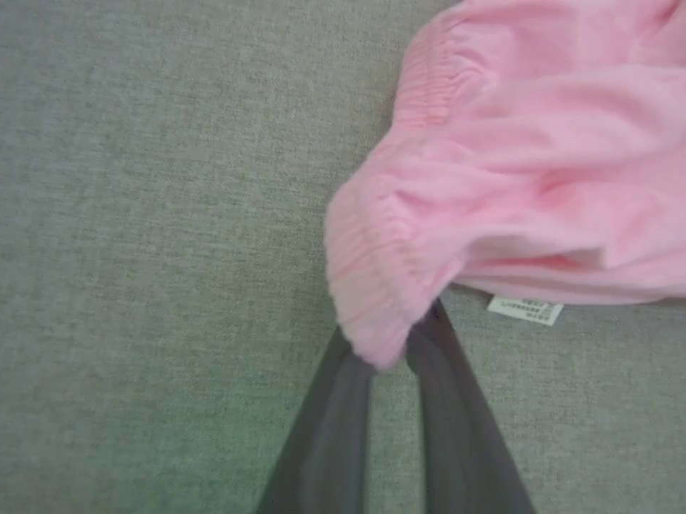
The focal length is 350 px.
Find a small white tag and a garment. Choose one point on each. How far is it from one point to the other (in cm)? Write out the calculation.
Small white tag: pixel (524, 311), depth ≈ 12.6 cm
Garment: pixel (603, 178), depth ≈ 13.0 cm
Gap across the image ≈ 5.8 cm
Depth gap = 13.0 − 12.6 = 0.4 cm
Total distance = √(gap across the image² + depth gap²) = √(5.8² + 0.4²) = 5.8 cm
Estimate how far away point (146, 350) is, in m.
0.104
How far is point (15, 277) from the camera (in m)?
0.102
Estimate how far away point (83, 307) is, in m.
0.103
